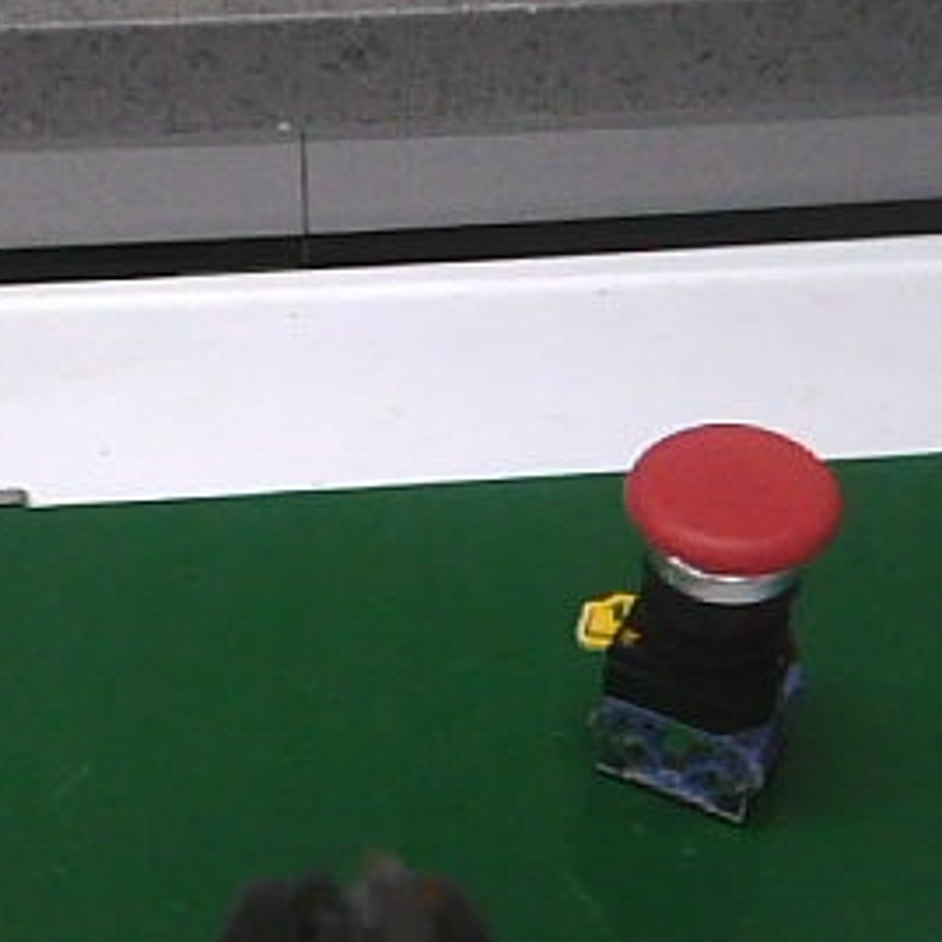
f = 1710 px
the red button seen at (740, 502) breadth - 3.8 centimetres
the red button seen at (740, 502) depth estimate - 31.3 centimetres
